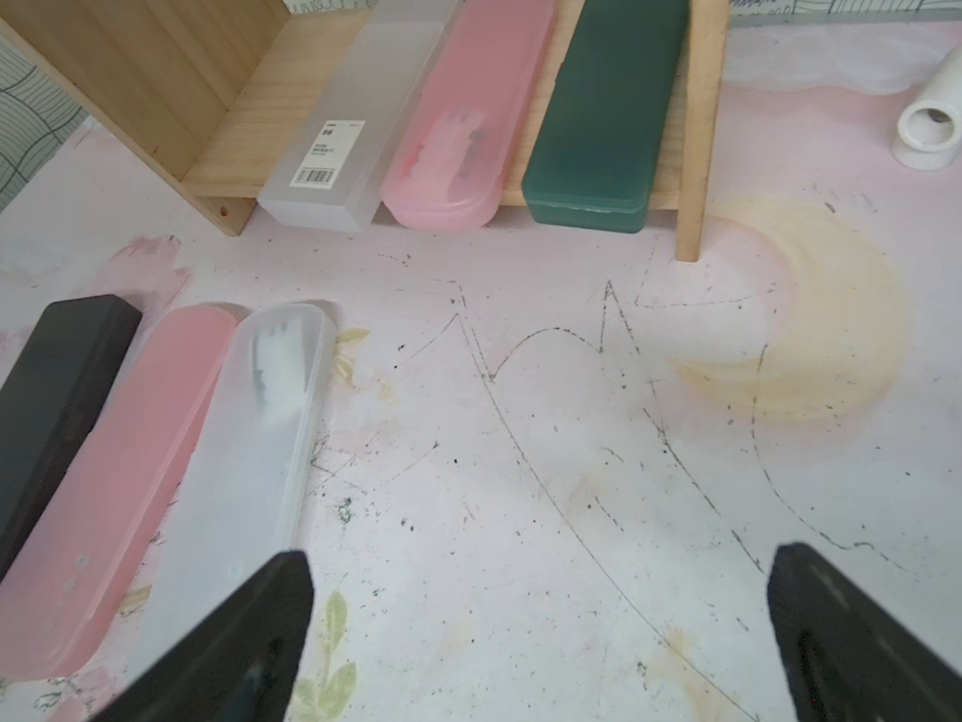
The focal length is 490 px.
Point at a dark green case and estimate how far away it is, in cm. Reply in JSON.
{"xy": [611, 97], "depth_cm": 29.3}
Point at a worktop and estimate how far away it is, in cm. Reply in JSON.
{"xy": [675, 470], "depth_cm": 27.0}
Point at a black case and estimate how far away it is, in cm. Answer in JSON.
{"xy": [17, 441], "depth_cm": 33.9}
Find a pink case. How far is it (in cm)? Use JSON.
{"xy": [470, 108], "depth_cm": 32.4}
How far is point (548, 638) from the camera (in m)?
0.244
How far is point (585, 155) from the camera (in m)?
0.275
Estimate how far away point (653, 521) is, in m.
0.260
